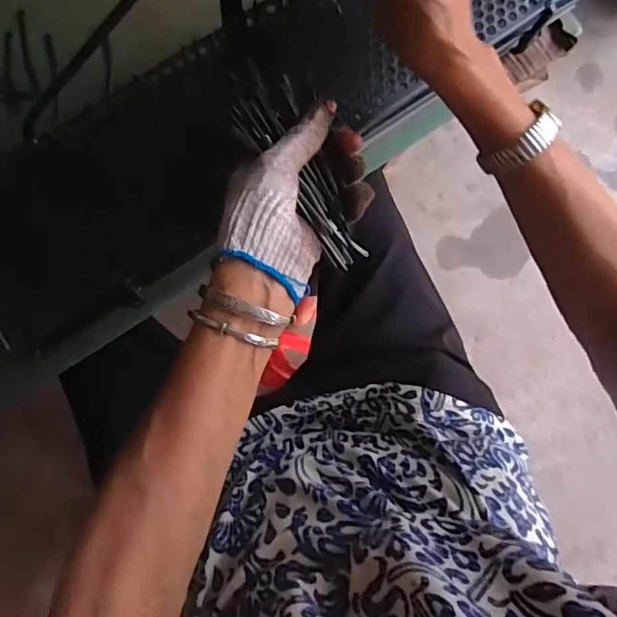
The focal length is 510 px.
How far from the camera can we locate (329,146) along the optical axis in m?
0.341

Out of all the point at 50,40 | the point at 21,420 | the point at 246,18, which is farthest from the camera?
the point at 21,420

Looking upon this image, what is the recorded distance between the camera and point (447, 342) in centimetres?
54.0

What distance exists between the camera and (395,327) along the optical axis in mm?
539

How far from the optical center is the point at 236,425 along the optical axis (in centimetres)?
31.3

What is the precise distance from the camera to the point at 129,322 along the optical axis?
1.450 ft

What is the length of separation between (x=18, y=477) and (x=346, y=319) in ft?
3.137

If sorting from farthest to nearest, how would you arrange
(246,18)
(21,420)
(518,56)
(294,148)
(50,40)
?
(21,420) → (518,56) → (50,40) → (246,18) → (294,148)

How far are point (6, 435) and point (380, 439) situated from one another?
0.953 meters

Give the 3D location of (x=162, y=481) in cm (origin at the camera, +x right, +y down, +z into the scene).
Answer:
(-8.2, 9.2, 29.5)

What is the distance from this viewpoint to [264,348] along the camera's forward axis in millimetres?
310

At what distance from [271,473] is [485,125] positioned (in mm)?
315

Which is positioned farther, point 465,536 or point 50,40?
point 50,40

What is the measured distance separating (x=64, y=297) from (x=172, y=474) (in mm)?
191

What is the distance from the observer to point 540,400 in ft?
3.756

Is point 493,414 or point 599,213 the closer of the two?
point 599,213

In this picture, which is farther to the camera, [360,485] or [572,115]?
[572,115]

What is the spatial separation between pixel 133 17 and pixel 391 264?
36.8cm

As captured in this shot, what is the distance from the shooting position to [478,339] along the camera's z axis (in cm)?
112.4

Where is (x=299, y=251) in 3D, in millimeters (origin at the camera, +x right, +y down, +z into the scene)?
(-7, -36, 306)

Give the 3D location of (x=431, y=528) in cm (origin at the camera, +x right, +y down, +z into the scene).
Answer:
(7.2, 13.0, 35.0)

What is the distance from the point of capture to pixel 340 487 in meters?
0.416

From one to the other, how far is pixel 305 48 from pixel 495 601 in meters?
0.389
